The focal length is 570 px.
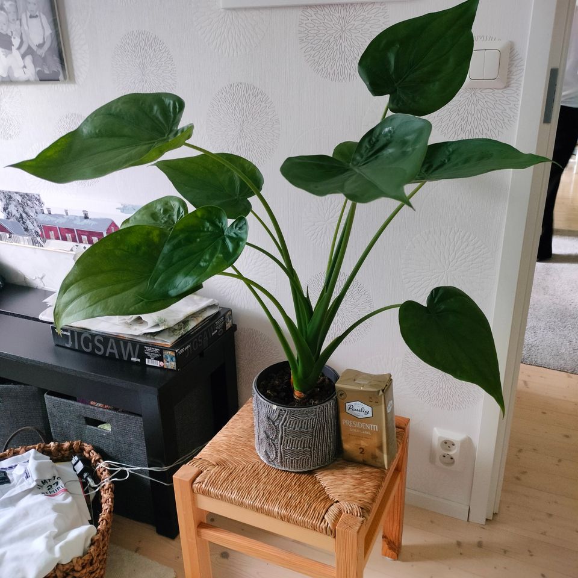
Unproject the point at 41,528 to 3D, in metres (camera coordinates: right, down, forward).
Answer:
(-0.53, 0.52, 1.22)

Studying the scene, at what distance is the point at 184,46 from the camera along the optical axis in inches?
53.6

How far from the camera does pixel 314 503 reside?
104 centimetres

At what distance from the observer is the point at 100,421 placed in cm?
150

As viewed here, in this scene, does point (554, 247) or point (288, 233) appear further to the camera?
point (554, 247)

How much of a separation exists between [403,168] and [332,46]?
705mm

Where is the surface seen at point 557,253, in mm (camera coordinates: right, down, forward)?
(1625, -217, 3434)

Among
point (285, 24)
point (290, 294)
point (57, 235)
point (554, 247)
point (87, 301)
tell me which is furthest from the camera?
point (554, 247)

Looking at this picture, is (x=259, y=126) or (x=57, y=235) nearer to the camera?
(x=259, y=126)

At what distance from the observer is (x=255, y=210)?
1.41 meters

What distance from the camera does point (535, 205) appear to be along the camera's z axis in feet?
3.83

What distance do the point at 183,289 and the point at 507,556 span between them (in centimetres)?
112

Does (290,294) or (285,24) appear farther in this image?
(290,294)

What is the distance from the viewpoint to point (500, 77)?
3.58 ft

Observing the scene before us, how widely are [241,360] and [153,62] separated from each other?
824 mm

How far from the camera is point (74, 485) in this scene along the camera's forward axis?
140 cm

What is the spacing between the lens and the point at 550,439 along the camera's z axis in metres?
1.80

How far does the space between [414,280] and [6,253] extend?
137 cm

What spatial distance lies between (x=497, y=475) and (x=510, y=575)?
0.23 m

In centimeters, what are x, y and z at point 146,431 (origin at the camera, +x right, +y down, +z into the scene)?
(-34, 34, 135)

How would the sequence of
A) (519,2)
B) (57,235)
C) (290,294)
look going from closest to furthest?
1. (519,2)
2. (290,294)
3. (57,235)

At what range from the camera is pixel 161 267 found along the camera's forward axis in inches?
30.4

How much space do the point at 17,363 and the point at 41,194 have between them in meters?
0.55
